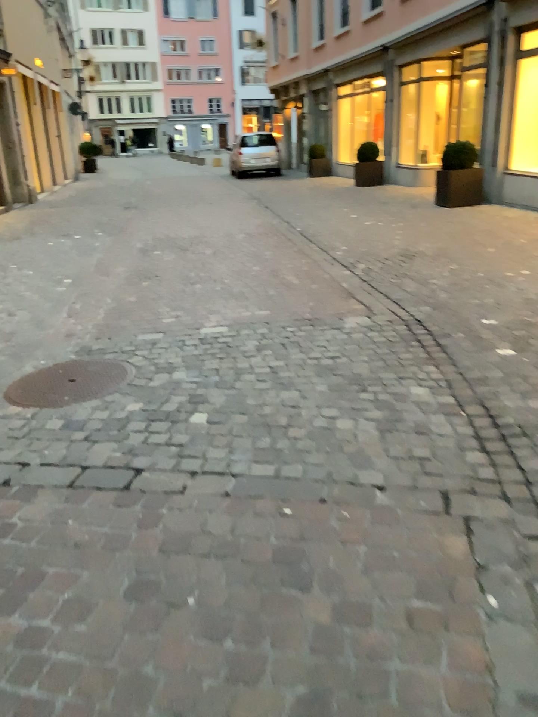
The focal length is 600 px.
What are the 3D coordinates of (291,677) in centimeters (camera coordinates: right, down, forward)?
(6, 79, 143)

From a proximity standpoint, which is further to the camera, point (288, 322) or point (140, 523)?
point (288, 322)

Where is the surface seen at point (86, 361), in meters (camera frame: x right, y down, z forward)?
(-1.13, 0.07, 3.71)

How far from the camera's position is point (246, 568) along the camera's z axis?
1830 millimetres

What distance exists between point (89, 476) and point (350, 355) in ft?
5.71

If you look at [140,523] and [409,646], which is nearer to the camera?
[409,646]

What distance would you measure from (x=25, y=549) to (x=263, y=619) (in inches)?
34.4

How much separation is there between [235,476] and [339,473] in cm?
41

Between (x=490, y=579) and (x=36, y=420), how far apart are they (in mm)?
2198

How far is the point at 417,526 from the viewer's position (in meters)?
2.01

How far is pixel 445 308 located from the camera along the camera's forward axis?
438 cm

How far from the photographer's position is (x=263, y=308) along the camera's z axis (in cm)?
453

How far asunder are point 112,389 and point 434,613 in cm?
215

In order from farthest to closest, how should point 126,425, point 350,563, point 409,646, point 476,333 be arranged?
point 476,333 > point 126,425 > point 350,563 > point 409,646

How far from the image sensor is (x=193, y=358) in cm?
364

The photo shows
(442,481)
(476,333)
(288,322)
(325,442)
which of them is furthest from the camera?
(288,322)

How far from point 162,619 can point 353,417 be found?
1.41 meters

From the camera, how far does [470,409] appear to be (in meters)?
2.87

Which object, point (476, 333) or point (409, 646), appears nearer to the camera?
point (409, 646)

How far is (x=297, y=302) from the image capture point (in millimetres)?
4617

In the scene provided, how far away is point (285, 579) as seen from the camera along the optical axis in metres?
1.78

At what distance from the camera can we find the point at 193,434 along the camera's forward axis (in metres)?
2.71

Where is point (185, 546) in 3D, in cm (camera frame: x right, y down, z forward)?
(-27, 64, 195)
